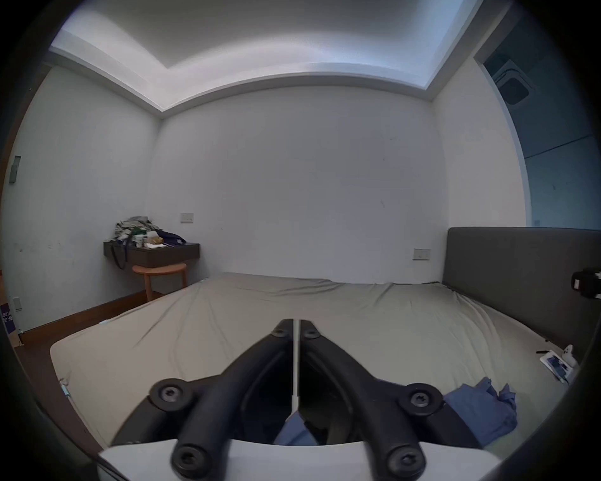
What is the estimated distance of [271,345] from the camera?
0.076 meters

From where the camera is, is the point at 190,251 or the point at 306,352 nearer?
the point at 306,352

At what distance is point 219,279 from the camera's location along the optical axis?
1.290 metres

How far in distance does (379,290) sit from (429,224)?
0.741 m

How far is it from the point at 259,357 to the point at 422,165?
5.825 ft

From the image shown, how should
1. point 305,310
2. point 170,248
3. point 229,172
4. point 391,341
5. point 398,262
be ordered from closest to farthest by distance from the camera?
1. point 391,341
2. point 305,310
3. point 170,248
4. point 398,262
5. point 229,172

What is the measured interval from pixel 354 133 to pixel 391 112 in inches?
18.86

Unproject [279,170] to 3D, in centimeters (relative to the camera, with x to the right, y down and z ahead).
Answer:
(-17.1, -58.6, 142.4)

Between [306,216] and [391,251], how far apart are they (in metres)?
0.755

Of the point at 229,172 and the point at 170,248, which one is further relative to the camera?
the point at 229,172

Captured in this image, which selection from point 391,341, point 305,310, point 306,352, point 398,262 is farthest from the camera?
point 398,262

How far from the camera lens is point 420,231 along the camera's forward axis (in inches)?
51.23

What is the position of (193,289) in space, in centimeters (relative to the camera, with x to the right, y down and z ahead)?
(-68.8, 31.7, 99.8)

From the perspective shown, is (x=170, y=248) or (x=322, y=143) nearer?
(x=170, y=248)

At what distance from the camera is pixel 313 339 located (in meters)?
0.082

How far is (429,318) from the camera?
710 mm

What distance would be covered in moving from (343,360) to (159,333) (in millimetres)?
769

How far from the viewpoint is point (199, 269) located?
61.33 inches

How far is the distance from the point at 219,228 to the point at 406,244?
1612 millimetres

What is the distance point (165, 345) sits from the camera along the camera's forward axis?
0.438 meters

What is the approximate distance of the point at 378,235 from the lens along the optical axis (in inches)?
53.27

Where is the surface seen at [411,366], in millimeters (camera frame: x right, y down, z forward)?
(357, 403, 414)

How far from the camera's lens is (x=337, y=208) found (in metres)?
1.385
